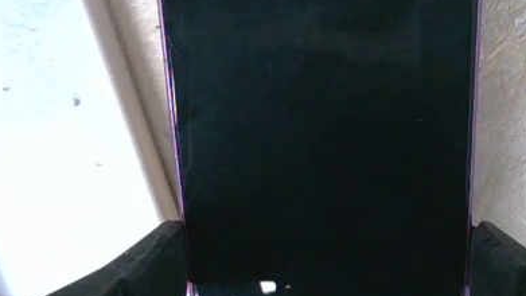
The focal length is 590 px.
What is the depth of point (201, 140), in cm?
13.6
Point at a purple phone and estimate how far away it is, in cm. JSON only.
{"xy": [319, 8], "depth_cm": 12.7}
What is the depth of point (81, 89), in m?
0.172
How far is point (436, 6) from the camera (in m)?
0.126
